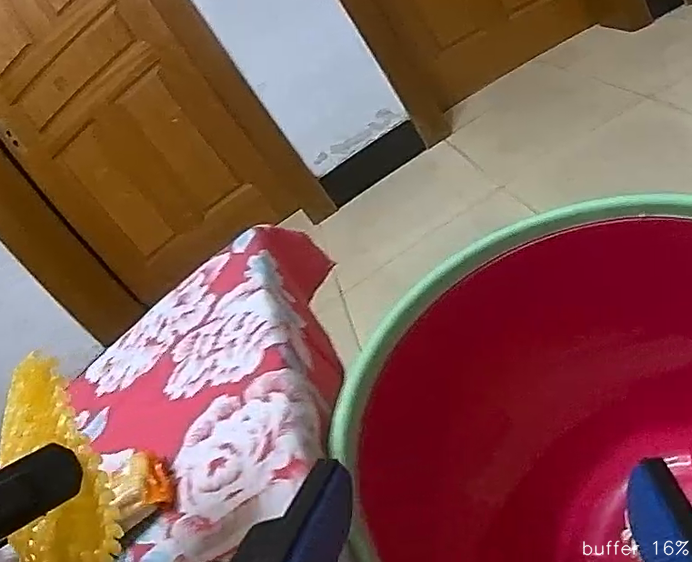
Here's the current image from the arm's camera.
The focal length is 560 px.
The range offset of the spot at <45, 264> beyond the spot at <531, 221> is 58.6 inches.
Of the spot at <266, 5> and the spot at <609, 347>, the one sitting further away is the spot at <266, 5>.
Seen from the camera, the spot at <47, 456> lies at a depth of 6.3 inches.
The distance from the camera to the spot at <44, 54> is 65.0 inches.
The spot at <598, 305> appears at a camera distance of 12.1 inches.
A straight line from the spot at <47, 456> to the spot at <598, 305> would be 11.6 inches long.
